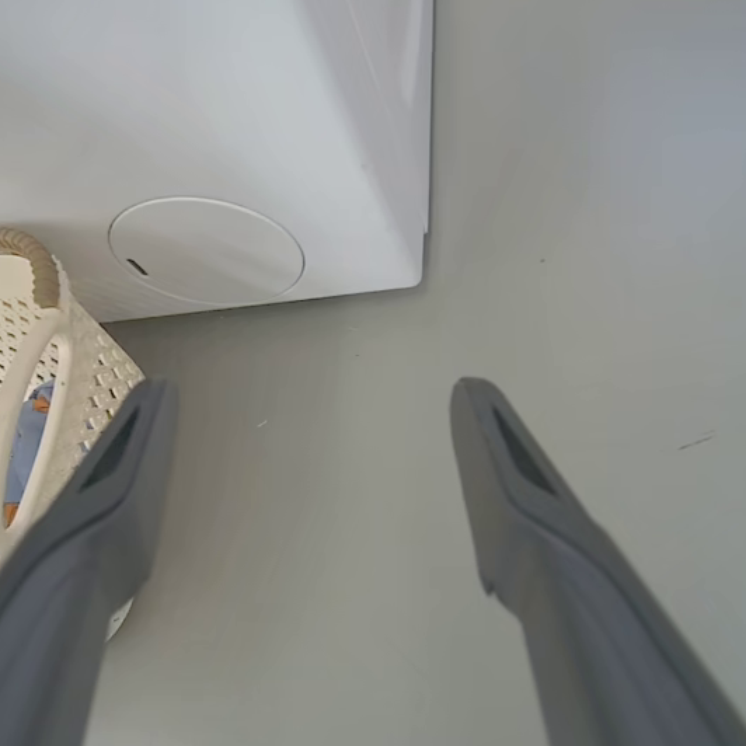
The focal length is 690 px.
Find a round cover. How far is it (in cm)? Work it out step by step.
Location: (204, 250)
Edges: (109, 229), (302, 275)
Size in pixels = sqrt((302 - 109)**2 + (275 - 229)**2) = 198 px
Actual size ~ 10.7 cm
Distance from the camera = focal length * actual size / size in pixels = 690 * 10.7 / 198 = 37.3 cm
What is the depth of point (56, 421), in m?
0.31
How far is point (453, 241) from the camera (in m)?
0.41
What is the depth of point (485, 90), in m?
0.46
